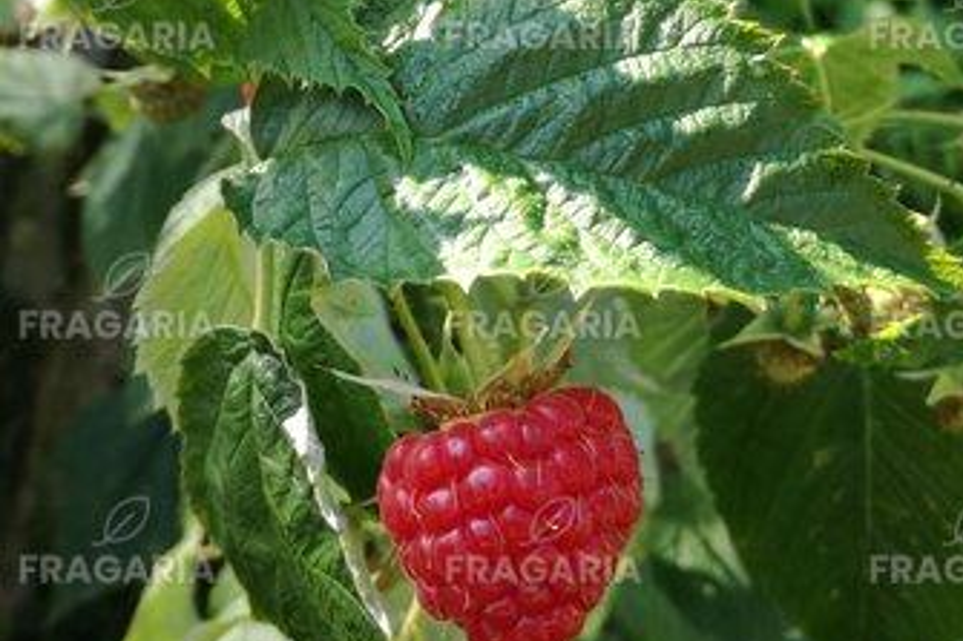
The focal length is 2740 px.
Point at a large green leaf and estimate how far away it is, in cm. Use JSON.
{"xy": [570, 125], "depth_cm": 22.0}
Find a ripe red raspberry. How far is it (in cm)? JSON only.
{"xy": [515, 521], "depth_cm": 22.8}
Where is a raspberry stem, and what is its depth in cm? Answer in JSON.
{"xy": [418, 343], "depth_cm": 23.5}
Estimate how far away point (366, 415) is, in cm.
23.7
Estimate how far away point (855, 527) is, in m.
0.299
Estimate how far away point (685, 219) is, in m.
0.211
